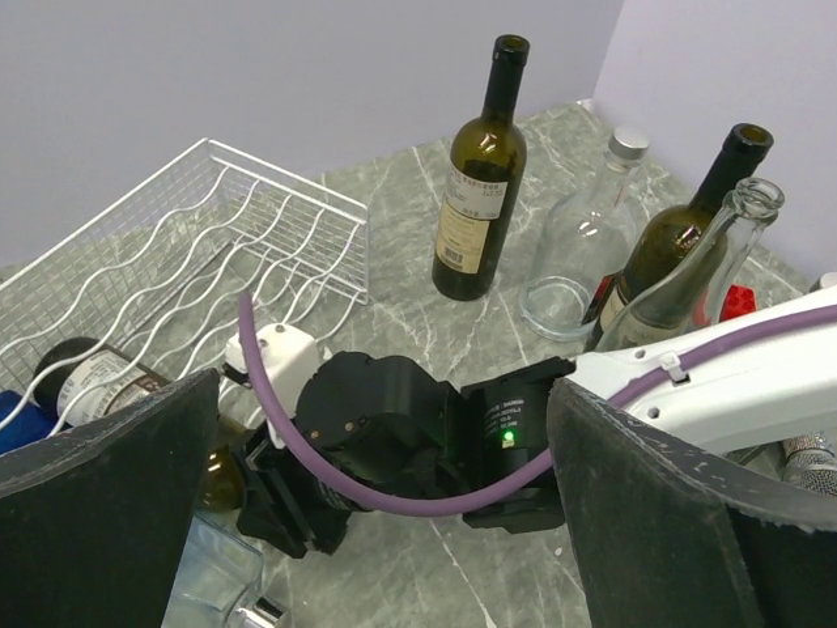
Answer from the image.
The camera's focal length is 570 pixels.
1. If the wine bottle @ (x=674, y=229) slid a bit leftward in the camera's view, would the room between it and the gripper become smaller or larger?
Smaller
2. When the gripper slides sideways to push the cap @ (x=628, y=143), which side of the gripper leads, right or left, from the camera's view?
Right
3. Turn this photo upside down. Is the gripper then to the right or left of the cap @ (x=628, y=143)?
Right
